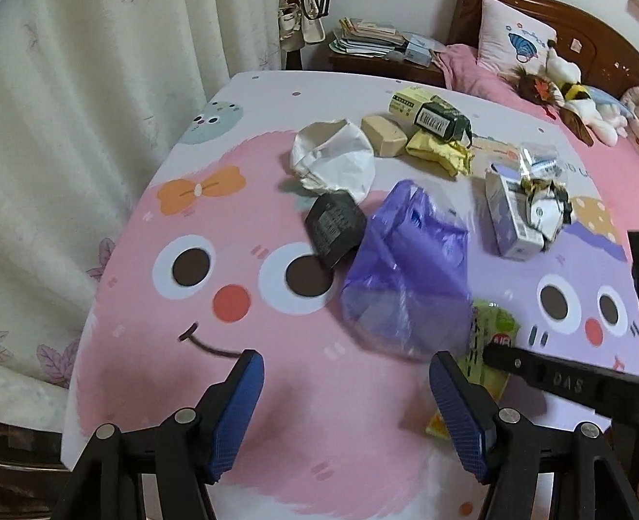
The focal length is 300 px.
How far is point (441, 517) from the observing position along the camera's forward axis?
0.139 metres

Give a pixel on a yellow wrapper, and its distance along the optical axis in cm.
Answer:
(440, 153), 28.6 cm

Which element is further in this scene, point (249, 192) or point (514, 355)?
point (249, 192)

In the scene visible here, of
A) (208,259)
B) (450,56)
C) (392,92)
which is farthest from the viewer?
(450,56)

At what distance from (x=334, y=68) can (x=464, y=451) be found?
1243mm

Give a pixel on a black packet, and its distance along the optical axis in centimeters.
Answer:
(333, 226), 24.4 centimeters

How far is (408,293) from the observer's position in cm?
19.7

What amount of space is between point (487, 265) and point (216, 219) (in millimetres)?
264

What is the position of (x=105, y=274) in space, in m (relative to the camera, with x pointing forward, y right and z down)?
(0.254, -0.226, 0.010)

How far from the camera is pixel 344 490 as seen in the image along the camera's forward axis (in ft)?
0.517

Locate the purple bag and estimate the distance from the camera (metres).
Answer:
(406, 270), 0.198 metres

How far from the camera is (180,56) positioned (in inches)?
14.42

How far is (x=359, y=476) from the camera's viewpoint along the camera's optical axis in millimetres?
162

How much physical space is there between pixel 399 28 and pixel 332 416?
5.107 ft

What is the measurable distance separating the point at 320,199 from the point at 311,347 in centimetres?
12.4

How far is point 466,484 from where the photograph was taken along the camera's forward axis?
0.150 meters

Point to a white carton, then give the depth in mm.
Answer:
(513, 212), 238 mm

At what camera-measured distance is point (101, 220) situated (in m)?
0.321

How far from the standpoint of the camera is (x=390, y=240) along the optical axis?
0.205m

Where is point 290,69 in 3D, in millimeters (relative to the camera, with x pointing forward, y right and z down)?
(1193, -152, -895)

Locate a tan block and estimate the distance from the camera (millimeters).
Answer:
[384,136], 310 millimeters

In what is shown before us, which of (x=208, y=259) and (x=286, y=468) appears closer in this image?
(x=286, y=468)

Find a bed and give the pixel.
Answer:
(610,166)
